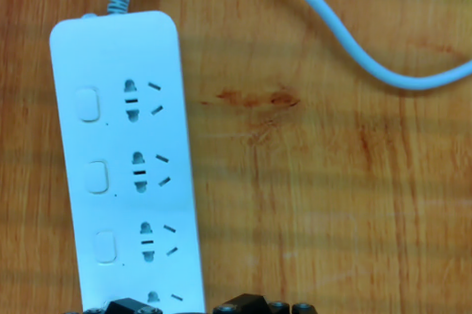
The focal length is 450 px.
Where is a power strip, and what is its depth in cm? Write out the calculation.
Location: (117, 50)
Edges: (67, 172), (190, 159)
Apparent span = sqrt((190 - 67)**2 + (172 - 159)**2) = 124 px
Actual span ~ 7.4 cm
Distance from the camera = focal length * actual span / apparent span = 450 * 7.4 / 124 = 26.9 cm
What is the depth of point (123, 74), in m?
0.263
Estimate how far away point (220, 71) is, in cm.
28.9
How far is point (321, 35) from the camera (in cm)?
28.5
